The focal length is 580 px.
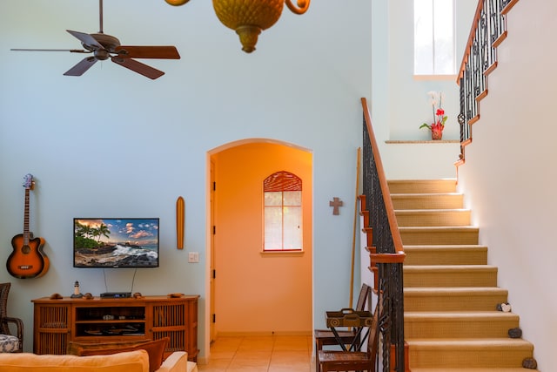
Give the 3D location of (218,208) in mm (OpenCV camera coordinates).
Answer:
(-887, 332, 8469)

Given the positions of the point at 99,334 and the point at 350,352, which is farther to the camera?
the point at 99,334

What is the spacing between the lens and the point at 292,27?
22.3 ft

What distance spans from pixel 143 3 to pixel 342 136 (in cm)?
280

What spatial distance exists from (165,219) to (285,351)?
226cm

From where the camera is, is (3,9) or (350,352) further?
(3,9)

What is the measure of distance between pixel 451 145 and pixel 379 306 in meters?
4.40

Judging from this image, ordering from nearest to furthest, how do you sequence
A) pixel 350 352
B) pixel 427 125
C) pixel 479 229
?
pixel 350 352 < pixel 479 229 < pixel 427 125

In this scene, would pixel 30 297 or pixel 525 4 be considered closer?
pixel 525 4

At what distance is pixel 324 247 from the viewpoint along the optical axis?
6.61 meters

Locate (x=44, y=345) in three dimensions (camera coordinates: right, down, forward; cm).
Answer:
(-252, 172, 622)

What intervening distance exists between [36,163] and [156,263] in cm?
187

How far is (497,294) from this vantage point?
17.0 feet

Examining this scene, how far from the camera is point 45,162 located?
22.1 ft

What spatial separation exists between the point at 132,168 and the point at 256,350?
276 cm

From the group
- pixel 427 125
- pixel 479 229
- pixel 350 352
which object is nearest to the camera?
pixel 350 352

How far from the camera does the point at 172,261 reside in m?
6.63

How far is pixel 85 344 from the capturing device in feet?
11.8

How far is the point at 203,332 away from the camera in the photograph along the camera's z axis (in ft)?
21.6

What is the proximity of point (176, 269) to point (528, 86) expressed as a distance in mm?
4137

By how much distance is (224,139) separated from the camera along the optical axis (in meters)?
6.73

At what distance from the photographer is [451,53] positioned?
9.13 meters

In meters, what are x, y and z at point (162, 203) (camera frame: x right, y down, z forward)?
(-1.34, 0.20, 6.68)
